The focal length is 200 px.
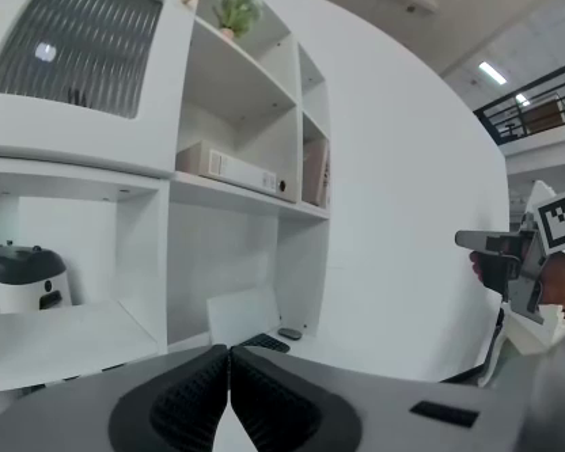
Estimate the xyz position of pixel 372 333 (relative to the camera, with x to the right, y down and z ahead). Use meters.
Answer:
(0.486, 0.530, 0.981)

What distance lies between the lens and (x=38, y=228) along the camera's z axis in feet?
2.360

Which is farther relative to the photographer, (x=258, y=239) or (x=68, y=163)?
(x=258, y=239)

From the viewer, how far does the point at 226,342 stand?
24.92 inches

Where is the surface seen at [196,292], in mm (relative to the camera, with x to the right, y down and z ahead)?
(-300, 238, 658)

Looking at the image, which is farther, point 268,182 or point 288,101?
point 288,101

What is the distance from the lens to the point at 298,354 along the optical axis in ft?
2.253

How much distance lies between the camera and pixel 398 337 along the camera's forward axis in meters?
1.038

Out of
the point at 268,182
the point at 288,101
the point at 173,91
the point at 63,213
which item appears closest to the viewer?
the point at 173,91

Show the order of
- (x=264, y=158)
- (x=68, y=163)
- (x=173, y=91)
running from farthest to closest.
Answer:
1. (x=264, y=158)
2. (x=173, y=91)
3. (x=68, y=163)

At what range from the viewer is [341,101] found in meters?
0.995

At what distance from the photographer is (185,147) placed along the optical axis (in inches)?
20.77

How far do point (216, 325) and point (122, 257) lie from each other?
428 mm

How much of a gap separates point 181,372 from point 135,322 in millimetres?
324

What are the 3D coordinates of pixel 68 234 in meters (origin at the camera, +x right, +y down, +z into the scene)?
(-1.233, 0.018, 0.790)

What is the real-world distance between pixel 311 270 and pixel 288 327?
299mm

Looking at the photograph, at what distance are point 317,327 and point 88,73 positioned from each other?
3.304ft

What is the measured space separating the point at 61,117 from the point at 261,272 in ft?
3.032

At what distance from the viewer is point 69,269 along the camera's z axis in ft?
2.572

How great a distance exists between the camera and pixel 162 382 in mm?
54

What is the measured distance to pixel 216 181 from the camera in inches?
13.14

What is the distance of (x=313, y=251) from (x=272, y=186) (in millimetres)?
483

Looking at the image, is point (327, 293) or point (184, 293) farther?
point (327, 293)
